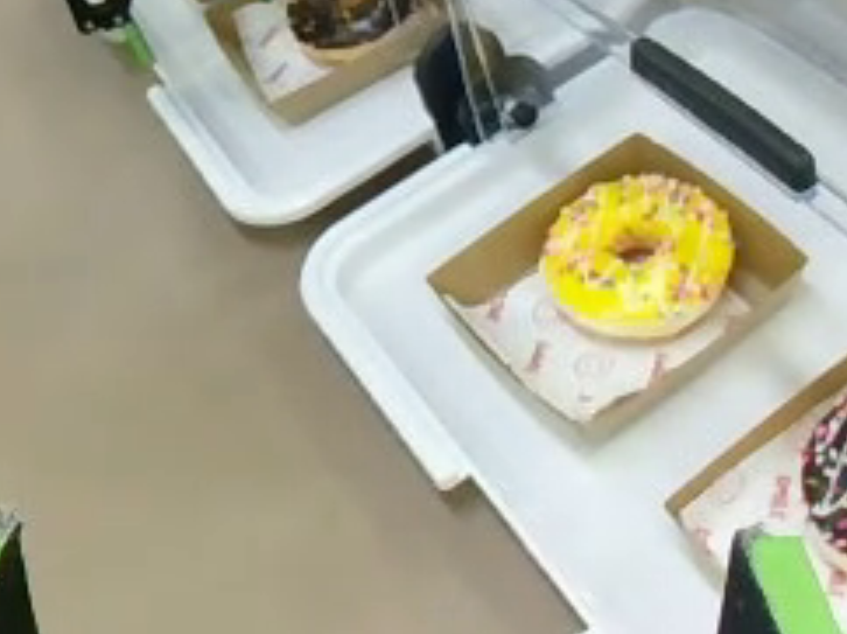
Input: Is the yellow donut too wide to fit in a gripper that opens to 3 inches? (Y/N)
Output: Y
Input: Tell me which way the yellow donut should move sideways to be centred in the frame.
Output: left
